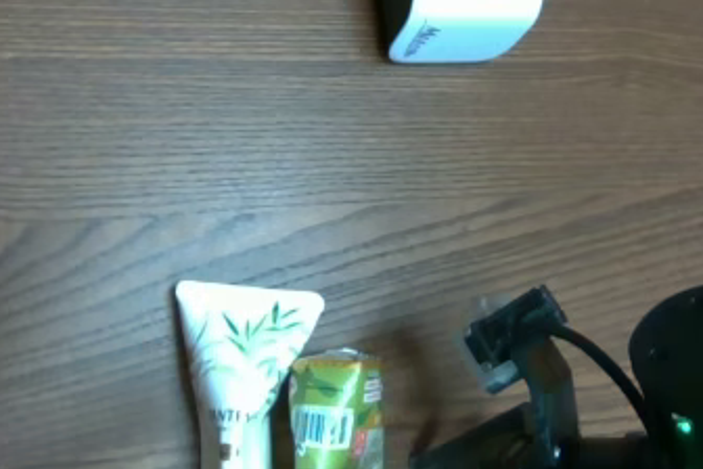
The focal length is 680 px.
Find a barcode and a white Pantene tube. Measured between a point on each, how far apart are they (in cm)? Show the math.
Barcode: at (323, 426), depth ~ 33.8 cm
White Pantene tube: at (247, 325), depth ~ 36.1 cm
Gap in the image plane ~ 6.3 cm
Depth gap = 36.1 - 33.8 = 2.3 cm
Straight-line distance = sqrt(gap in the image plane**2 + depth gap**2) = sqrt(6.3**2 + 2.3**2) = 6.7 cm
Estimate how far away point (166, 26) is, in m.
0.38
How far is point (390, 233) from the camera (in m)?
0.42
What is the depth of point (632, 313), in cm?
48.0
